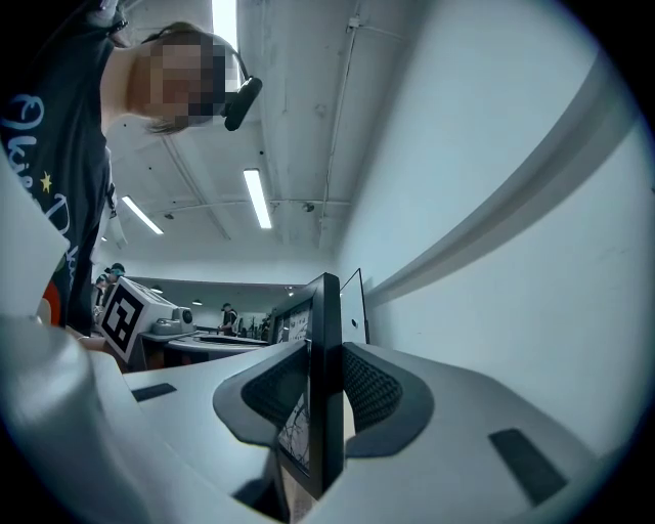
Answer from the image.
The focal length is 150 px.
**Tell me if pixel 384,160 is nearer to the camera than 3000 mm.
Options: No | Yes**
Yes

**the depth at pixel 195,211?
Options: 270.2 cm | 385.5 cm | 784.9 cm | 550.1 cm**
270.2 cm

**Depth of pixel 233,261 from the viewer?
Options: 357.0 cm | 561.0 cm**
357.0 cm

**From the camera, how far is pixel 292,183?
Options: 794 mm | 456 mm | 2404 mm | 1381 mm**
2404 mm

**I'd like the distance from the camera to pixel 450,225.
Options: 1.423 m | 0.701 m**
0.701 m

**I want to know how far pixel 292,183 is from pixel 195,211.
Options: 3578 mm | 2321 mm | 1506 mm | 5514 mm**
2321 mm

